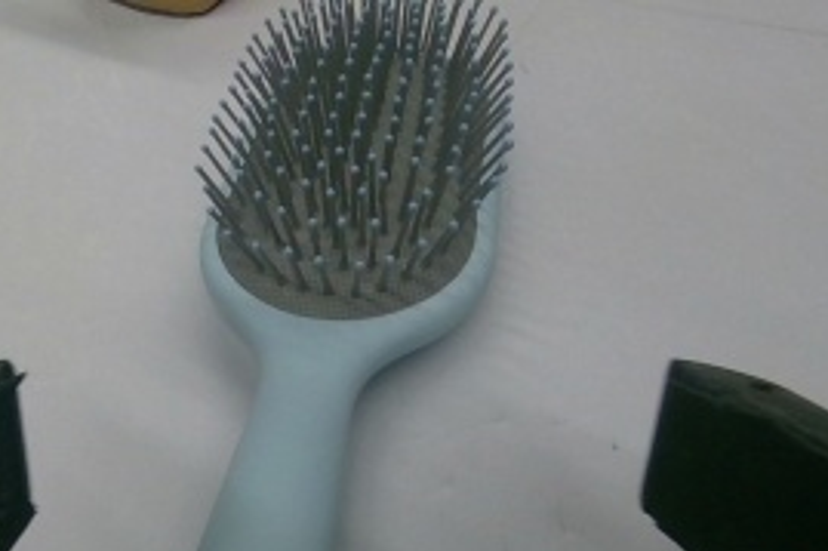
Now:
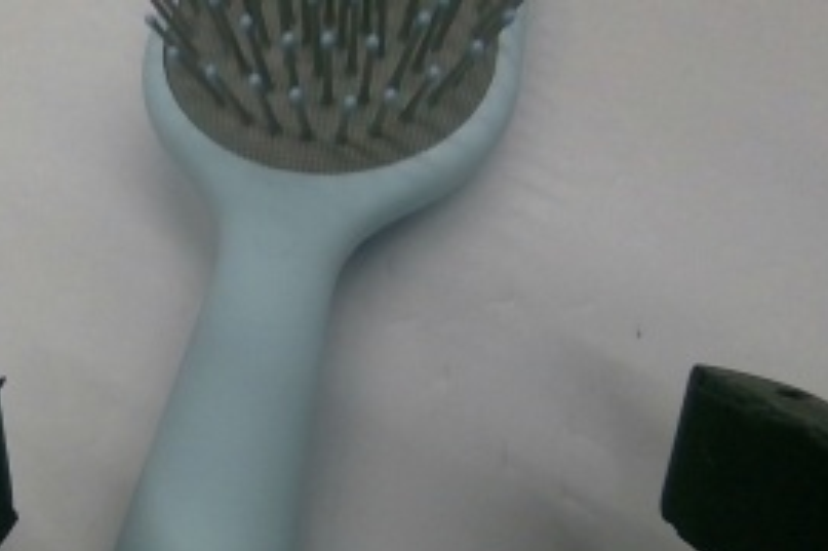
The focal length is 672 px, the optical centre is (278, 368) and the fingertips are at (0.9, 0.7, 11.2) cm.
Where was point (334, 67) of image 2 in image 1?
[348, 241]
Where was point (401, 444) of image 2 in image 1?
[414, 542]
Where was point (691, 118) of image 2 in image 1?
[644, 275]
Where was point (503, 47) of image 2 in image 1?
[480, 224]
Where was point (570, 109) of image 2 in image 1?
[542, 270]
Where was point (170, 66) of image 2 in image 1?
[223, 242]
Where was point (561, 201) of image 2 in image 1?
[541, 341]
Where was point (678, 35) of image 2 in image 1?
[627, 213]
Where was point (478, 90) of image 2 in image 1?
[463, 256]
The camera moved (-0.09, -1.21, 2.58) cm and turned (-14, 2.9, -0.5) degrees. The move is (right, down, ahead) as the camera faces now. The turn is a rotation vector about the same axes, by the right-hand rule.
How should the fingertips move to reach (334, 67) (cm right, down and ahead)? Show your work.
Match in image 1: (348, 241)
Lens distortion: small
Corrected for the turn = (348, 241) rotated by (14, -2.9, 0.5) degrees = (320, 60)
Parallax in x = 320 − 334 = -14 px
Pixels from centre = 320 − 278 = 42 px
Depth = (focal length × move right − pixels from centre × move ahead) / parallax = (672 × (-0.09) − 42 × 2.58) / (-14) = (-60.48 − 108.36) / (-14) = -168.84 / (-14) = 12.1 cm
Right of the camera = (x − centre x) × depth / focal length = (334 − 278) × 12.1 / 672 = 1.0 cm
Down from the camera = (y − centre y) × depth / focal length = (67 − 368) × 12.1 / 672 = -5.4 cm
Offset = (right, down, depth) − fingertips = (1.0, -5.4, 12.1) − (0.9, 0.7, 11.2) = (0.1, -6.1, 0.9) cm
Would closing now pinch that exact spot? no
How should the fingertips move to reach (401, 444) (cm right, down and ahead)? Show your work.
Match in image 1: (414, 542)
Lens distortion: small
Corrected for the turn = (414, 542) rotated by (14, -2.9, 0.5) degrees = (374, 374)
Parallax in y = 374 − 444 = -70 px
Pixels from centre = 374 − 368 = 6 px
Depth = (focal length × move down − pixels from centre × move ahead) / parallax = (672 × (-1.21) − 6 × 2.58) / (-70) = (-813.12 − 15.48) / (-70) = -828.6 / (-70) = 11.8 cm
Right of the camera = (x − centre x) × depth / focal length = (401 − 278) × 11.8 / 672 = 2.2 cm
Down from the camera = (y − centre y) × depth / focal length = (444 − 368) × 11.8 / 672 = 1.3 cm
Offset = (right, down, depth) − fingertips = (2.2, 1.3, 11.8) − (0.9, 0.7, 11.2) = (1.3, 0.6, 0.6) cm
Would closing now pinch that exact spot? yes
